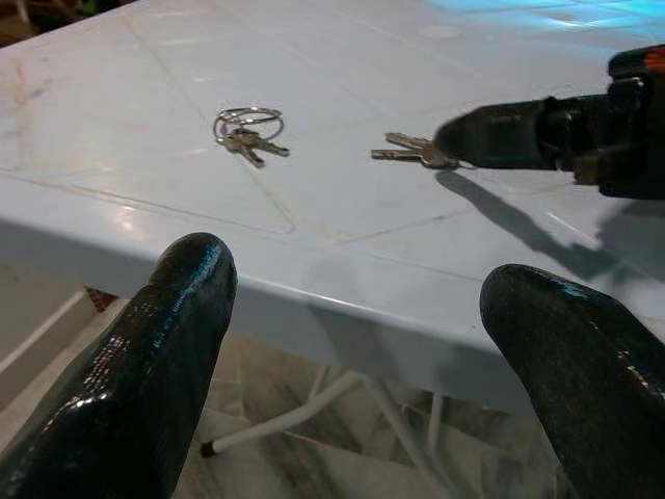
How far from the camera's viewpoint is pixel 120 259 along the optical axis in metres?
0.198

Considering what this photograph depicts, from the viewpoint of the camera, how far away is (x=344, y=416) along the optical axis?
873mm

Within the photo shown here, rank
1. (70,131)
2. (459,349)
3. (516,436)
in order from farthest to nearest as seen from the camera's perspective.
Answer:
(516,436), (70,131), (459,349)

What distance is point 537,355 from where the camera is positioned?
8.1 centimetres

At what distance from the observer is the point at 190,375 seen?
0.241 feet

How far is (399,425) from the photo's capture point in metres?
0.629

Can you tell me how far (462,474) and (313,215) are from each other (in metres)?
0.787

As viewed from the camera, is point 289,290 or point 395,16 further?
point 395,16

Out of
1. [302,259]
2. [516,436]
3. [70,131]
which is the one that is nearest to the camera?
[302,259]

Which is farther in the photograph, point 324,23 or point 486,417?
point 486,417

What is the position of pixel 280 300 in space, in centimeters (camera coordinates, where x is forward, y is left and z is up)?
(17.6, 2.2, -2.2)

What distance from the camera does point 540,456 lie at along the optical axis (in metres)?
0.819

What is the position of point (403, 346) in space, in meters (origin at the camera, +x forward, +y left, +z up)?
(0.166, -0.028, -0.038)

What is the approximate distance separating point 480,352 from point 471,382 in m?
0.017

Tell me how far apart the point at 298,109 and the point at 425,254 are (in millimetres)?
159

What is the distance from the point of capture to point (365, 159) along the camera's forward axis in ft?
0.814

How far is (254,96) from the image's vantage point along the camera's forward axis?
1.028 ft

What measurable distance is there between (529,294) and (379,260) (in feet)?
0.338

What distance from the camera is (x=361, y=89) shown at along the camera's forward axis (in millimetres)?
320

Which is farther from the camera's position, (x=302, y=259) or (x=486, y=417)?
(x=486, y=417)

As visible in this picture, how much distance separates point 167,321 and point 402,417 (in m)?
0.619

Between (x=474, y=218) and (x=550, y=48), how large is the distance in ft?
0.900

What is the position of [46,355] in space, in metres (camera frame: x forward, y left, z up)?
(0.941, 0.642, -0.237)
